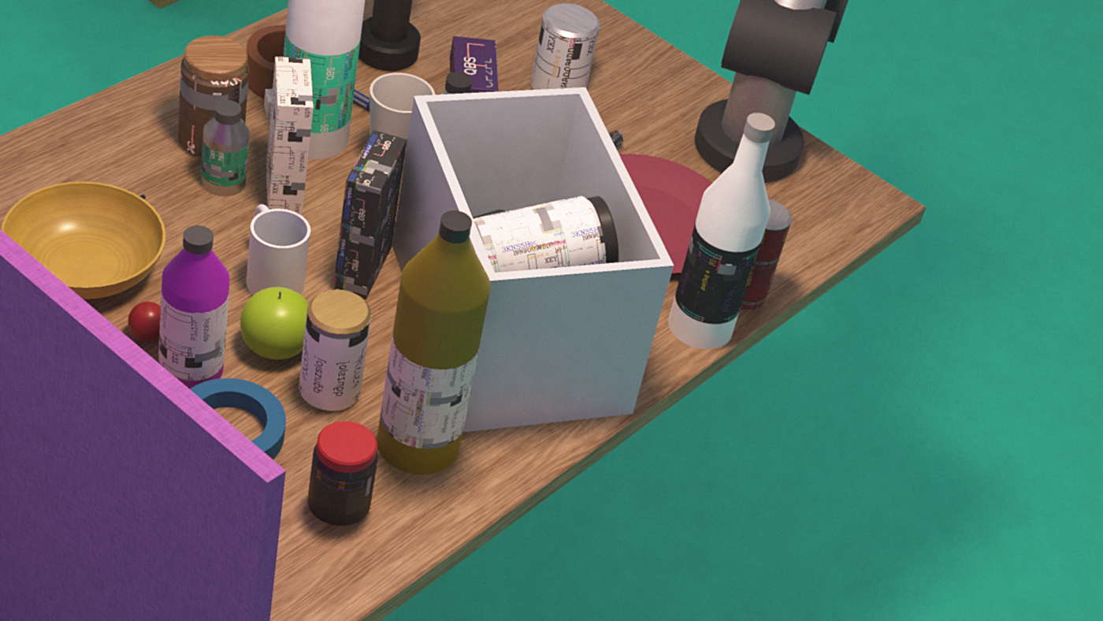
1. What does the bottle at (724,245) measure across in m? Use a full sentence.
To grasp the bottle at (724,245), the gripper must open about 0.08 m.
